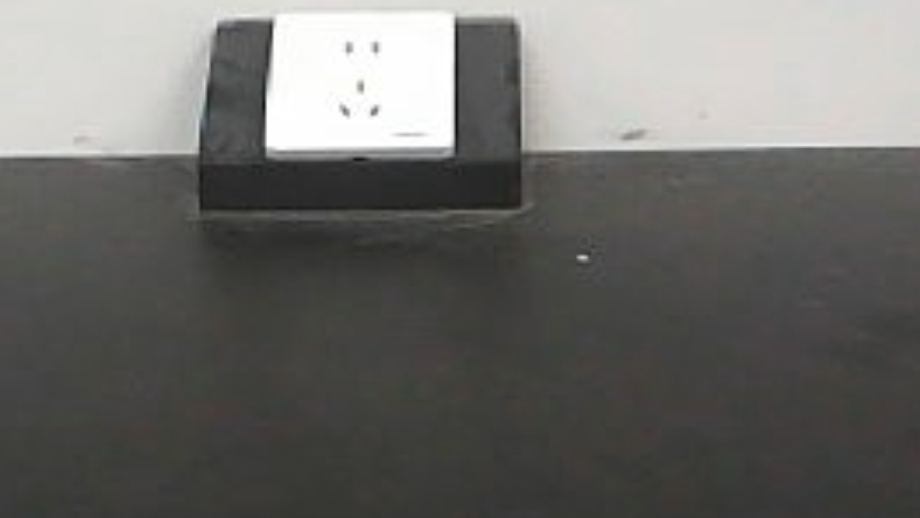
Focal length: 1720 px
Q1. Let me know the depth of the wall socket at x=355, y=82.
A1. I'd say 0.792 meters.

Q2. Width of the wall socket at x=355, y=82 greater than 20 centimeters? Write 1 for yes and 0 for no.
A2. 0

